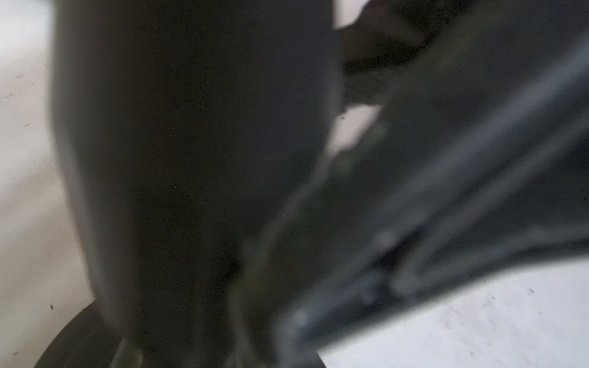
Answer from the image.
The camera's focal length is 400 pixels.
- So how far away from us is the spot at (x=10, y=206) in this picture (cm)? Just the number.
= 16.7
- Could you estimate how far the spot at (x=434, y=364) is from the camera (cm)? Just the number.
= 18.7
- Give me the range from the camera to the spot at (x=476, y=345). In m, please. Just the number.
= 0.198
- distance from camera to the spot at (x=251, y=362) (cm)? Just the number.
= 8.3
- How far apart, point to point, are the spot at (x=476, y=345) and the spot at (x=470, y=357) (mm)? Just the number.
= 7
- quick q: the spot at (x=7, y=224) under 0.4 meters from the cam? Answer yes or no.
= yes
